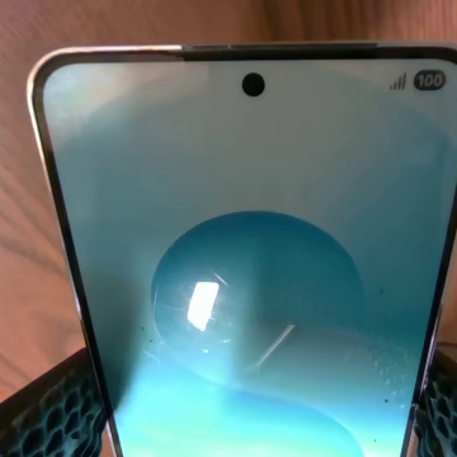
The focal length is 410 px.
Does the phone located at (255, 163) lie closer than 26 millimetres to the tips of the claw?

no

